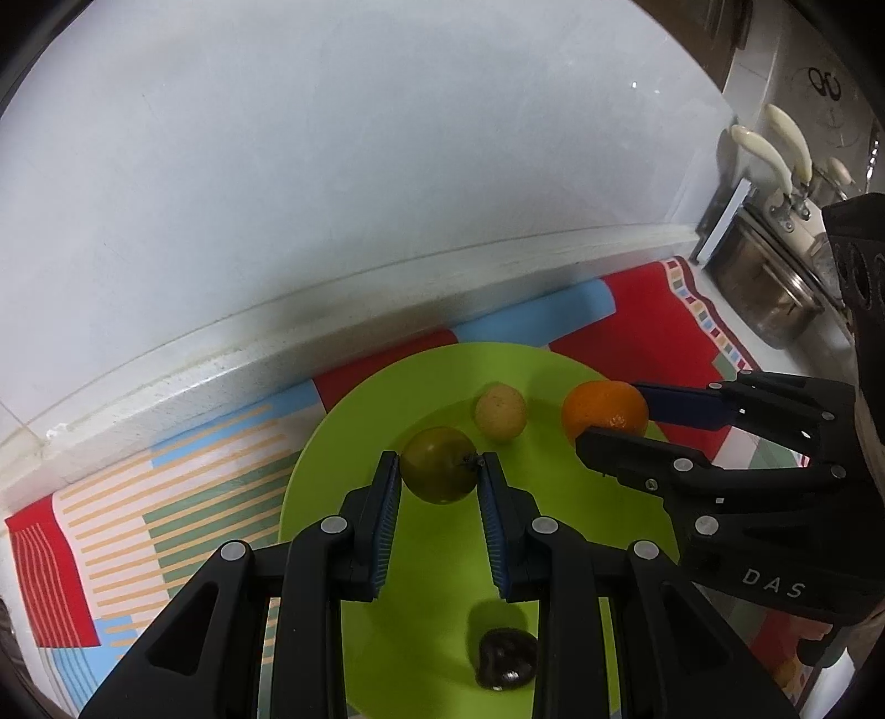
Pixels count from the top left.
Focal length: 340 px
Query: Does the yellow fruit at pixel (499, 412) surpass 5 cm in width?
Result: no
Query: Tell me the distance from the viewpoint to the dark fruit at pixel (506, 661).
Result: It's roughly 9.4 cm from the lens.
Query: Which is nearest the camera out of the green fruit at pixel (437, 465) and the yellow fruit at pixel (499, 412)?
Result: I'd say the green fruit.
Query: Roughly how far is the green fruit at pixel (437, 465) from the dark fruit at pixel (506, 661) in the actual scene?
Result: My estimate is 8.6 cm.
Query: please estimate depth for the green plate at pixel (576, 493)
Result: Estimated at 16.5 cm.
